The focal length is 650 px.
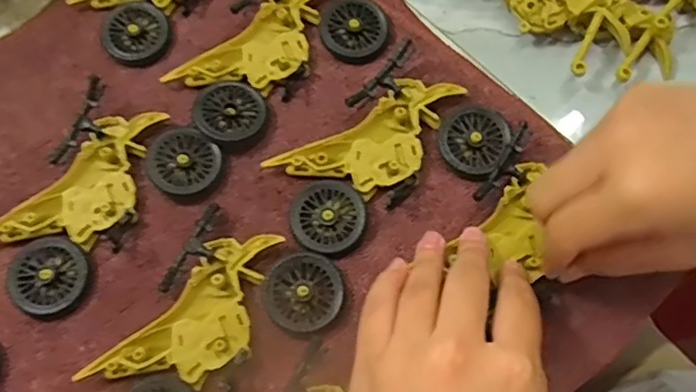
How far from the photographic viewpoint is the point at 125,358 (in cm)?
29.0

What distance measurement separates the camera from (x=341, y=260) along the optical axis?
30.7cm

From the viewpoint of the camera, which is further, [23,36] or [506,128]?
[23,36]

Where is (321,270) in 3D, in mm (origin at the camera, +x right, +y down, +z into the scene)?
(-12, 35, 304)

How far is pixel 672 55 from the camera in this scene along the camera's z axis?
0.357m

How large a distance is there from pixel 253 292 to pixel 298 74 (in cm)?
12.1

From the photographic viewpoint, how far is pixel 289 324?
0.973ft

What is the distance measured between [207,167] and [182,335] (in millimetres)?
84

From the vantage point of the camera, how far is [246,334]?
29.7cm

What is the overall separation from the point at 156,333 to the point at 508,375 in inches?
6.25

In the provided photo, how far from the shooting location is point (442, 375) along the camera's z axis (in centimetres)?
22.7

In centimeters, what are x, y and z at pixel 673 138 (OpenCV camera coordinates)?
(11.7, -2.1, 23.3)

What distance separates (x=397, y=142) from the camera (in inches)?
12.97

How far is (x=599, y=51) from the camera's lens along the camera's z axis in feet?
1.181

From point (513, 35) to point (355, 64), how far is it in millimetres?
93

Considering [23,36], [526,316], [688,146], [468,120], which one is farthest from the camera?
[23,36]

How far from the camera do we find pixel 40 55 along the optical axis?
14.17 inches

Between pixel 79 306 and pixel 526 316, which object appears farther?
pixel 79 306

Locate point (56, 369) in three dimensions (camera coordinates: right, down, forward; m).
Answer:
(-0.133, 0.079, 0.297)

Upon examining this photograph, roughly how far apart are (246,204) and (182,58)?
0.313 feet

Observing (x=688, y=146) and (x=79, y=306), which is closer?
(x=688, y=146)

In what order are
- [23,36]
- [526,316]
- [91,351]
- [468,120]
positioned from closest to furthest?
1. [526,316]
2. [91,351]
3. [468,120]
4. [23,36]

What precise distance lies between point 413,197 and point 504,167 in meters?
0.046
